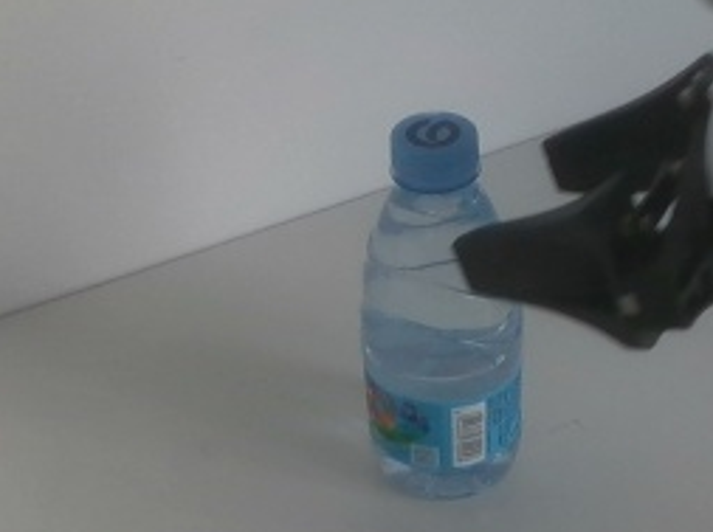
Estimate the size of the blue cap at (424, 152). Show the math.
Actual size: about 3.0 cm
Edge pixels: (393, 152), (477, 152)
Apparent size = 477 - 393 = 84 px
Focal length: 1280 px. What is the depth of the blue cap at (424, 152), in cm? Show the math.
Distance = focal length * actual size / apparent size = 1280 * 3.0 / 84 = 45.7 cm
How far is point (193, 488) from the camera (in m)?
0.56
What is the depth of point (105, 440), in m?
0.59
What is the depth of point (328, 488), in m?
0.55
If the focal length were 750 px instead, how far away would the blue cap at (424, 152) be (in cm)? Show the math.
Distance = focal length * actual size / apparent size = 750 * 3.0 / 84 = 26.8 cm
